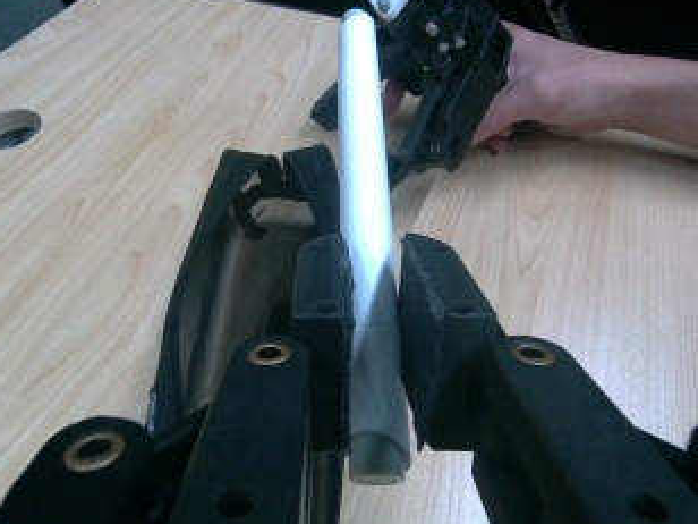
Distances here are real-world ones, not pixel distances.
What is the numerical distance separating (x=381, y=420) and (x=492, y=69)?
248 millimetres

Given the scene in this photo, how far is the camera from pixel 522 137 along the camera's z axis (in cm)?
37.4

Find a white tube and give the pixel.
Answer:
(361, 157)

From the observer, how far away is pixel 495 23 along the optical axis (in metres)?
0.270

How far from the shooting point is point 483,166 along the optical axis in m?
0.354

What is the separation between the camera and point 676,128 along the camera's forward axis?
12.84 inches

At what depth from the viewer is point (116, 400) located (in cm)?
24.2

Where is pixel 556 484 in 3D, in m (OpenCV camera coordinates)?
(0.023, 0.024, 0.055)

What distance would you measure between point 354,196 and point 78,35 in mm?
445

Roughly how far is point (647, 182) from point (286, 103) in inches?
10.62

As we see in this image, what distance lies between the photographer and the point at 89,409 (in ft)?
0.782

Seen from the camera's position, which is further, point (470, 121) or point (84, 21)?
point (84, 21)

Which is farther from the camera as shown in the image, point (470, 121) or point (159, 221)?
point (159, 221)

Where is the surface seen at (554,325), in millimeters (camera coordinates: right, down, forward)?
(113, 35, 277)

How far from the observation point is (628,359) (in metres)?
0.266

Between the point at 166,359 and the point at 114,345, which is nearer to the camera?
the point at 166,359

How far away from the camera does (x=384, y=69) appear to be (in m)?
0.325
